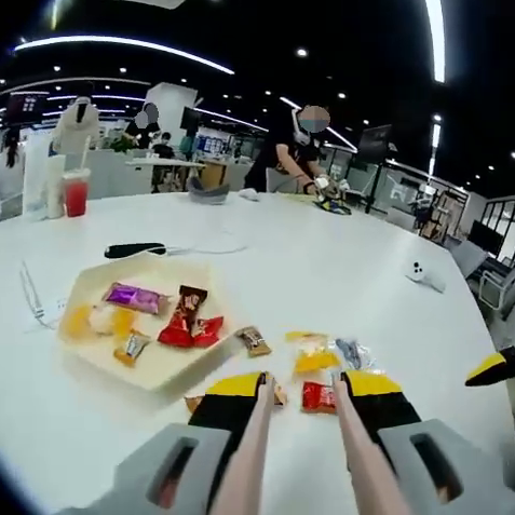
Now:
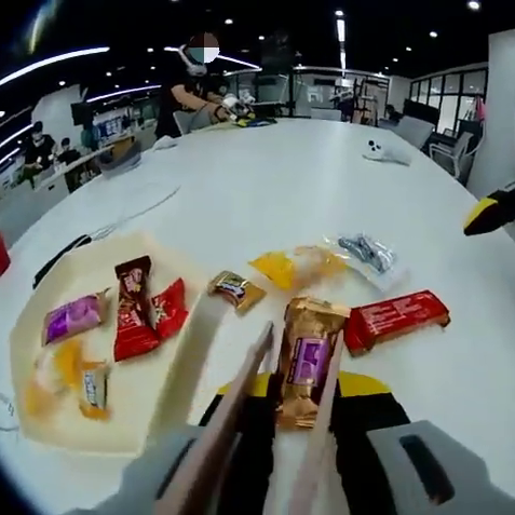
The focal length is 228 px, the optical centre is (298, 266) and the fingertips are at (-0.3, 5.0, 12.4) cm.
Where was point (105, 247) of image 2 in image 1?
[178, 267]
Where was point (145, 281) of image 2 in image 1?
[198, 305]
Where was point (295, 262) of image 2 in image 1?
[302, 342]
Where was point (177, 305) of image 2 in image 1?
[213, 331]
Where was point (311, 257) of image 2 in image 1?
[313, 342]
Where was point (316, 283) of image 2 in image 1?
[308, 360]
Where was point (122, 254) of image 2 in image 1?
[189, 279]
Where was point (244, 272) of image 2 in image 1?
[266, 334]
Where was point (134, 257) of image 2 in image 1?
[197, 286]
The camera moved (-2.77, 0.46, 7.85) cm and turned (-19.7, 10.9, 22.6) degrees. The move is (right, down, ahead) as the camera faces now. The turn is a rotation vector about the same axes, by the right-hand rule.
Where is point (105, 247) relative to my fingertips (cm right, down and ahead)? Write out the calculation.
In image 1: (178, 267)
Lens distortion: too large to triangulate
Depth by eye ≈ 16.5 cm
Right of the camera ≈ -19.1 cm
Down from the camera ≈ -1.9 cm
Offset = (right, down, depth) - fingertips = (-19.1, -1.9, 16.5) - (-0.3, 5.0, 12.4) = (-18.8, -6.9, 4.1) cm
Would closing now pinch that exact spot? no
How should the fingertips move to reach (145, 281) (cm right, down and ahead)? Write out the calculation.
In image 1: (198, 305)
Lens distortion: too large to triangulate
Depth by eye ≈ 15.3 cm
Right of the camera ≈ -12.3 cm
Down from the camera ≈ 1.2 cm
Offset = (right, down, depth) - fingertips = (-12.3, 1.2, 15.3) - (-0.3, 5.0, 12.4) = (-12.0, -3.8, 2.9) cm
Would closing now pinch that exact spot? no
